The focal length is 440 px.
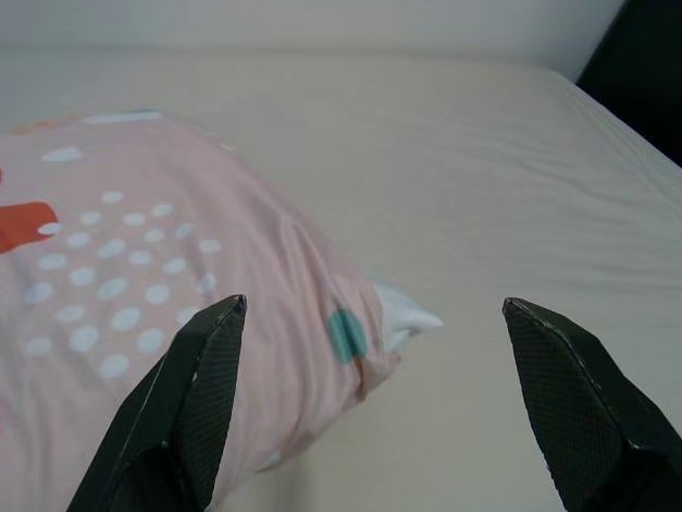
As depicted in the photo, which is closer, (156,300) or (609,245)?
(156,300)

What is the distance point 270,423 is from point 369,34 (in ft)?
2.60

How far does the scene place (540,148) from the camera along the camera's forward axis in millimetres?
773

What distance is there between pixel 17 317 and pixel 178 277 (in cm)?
8.6

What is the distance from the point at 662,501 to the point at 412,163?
640 millimetres

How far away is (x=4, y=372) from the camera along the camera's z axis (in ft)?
0.74

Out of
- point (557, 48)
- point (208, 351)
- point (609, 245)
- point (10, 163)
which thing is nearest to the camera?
point (208, 351)

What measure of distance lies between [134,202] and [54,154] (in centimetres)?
8.7

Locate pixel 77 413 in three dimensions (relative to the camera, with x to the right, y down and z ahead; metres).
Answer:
(-0.137, 0.082, 0.229)

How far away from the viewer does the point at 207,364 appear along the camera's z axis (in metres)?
0.08

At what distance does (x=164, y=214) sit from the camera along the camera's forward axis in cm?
30.6

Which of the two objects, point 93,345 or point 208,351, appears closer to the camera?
point 208,351

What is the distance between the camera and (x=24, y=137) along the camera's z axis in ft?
1.15

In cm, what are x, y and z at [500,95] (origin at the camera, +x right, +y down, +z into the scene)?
(31.5, -31.6, 86.0)

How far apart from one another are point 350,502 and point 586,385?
318 millimetres

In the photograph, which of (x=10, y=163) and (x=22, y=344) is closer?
(x=22, y=344)

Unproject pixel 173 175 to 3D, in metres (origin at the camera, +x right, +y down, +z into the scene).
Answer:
(-0.128, -0.061, 0.335)

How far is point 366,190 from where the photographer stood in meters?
0.61

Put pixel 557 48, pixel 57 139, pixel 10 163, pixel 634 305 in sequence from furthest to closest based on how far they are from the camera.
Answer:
pixel 557 48 → pixel 634 305 → pixel 57 139 → pixel 10 163

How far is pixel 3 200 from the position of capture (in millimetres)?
289

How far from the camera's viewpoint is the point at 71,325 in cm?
24.6

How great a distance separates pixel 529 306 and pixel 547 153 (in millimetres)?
762

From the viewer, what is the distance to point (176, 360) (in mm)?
80
